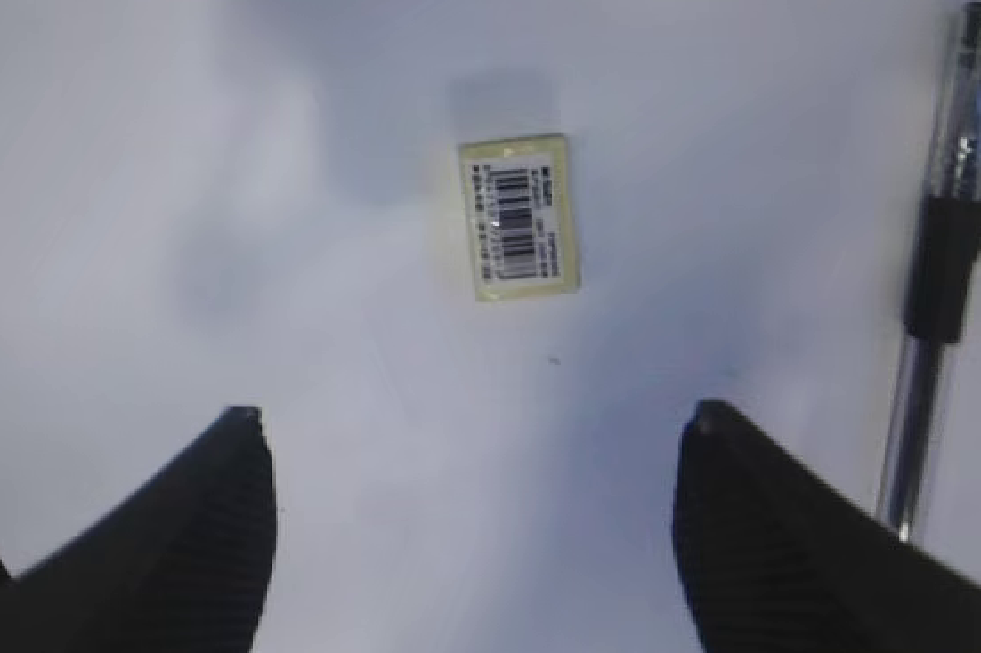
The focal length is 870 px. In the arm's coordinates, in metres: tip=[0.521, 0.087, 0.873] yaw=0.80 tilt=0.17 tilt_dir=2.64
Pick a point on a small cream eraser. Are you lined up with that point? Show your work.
Small cream eraser: at (518, 216)
Going straight down, the gripper lands at: (479, 272)
Offset right in the picture ≈ 0.009 m
Offset up in the picture ≈ 0.013 m
Picture right, in the arm's axes = (cos(yaw), sin(yaw)) = (cos(0.80), sin(0.80)) = (0.697, 0.717)
Picture up, in the arm's axes = (-sin(yaw), cos(yaw)) = (-0.717, 0.697)
Move = offset right × picture right + offset up × picture up = 0.009 × (0.697, 0.717) + 0.013 × (-0.717, 0.697) = (-0.003, 0.016) m
New position = tip + move = (0.521, 0.087) + (-0.003, 0.016) = (0.518, 0.103) m
Distance to move = √((-0.003)² + 0.016²) = 0.016 m
Lined up (within 0.02 m)? 0.016 < 0.02, so yes
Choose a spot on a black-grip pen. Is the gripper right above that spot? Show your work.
Black-grip pen: at (939, 282)
Going straight down, the gripper lands at: (479, 272)
Offset right in the picture ≈ 0.097 m
Offset up in the picture ≈ 0.001 m
Picture right, in the arm's axes = (cos(yaw), sin(yaw)) = (cos(0.80), sin(0.80)) = (0.697, 0.717)
Picture up, in the arm's axes = (-sin(yaw), cos(yaw)) = (-0.717, 0.697)
Move = offset right × picture right + offset up × picture up = 0.097 × (0.697, 0.717) + 0.001 × (-0.717, 0.697) = (0.067, 0.070) m
New position = tip + move = (0.521, 0.087) + (0.067, 0.070) = (0.588, 0.157) m
Distance to move = √(0.067² + 0.070²) = 0.097 m
Lined up (within 0.02 m)? 0.097 ≥ 0.02, so no
